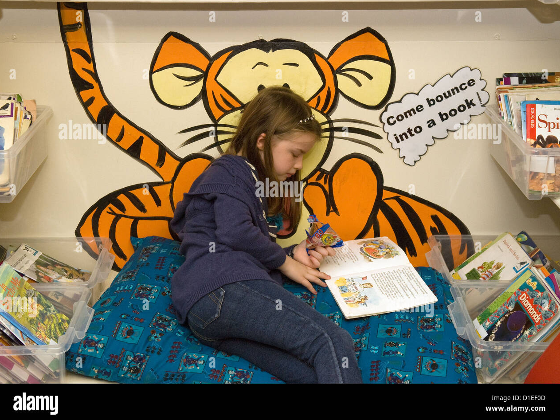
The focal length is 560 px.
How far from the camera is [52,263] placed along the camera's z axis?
177 cm

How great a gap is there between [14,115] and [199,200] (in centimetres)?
56

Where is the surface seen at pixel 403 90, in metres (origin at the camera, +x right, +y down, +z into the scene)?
(0.38, -0.37, 1.73)

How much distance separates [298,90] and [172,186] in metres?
0.51

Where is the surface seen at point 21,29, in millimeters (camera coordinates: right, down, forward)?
(-770, -538, 1659)

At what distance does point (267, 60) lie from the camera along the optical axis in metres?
1.69

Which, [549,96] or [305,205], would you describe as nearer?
[549,96]

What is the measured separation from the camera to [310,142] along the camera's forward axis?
1641 mm

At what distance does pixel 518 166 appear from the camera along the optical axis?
154 centimetres

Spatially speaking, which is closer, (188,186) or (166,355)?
(166,355)

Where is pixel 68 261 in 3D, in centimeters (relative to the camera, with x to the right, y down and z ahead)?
(-72, 17, 188)

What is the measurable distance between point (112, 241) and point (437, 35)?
123 centimetres

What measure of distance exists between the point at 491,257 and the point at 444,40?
26.5 inches

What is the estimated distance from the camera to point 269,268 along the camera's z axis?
1.58 meters

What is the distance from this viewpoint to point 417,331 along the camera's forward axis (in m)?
1.47

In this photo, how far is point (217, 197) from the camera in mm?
1492

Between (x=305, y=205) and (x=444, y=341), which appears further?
(x=305, y=205)

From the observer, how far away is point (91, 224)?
73.4 inches

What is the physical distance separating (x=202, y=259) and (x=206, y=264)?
29 mm

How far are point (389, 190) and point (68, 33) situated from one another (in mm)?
1108

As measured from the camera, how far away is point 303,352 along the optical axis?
130 centimetres
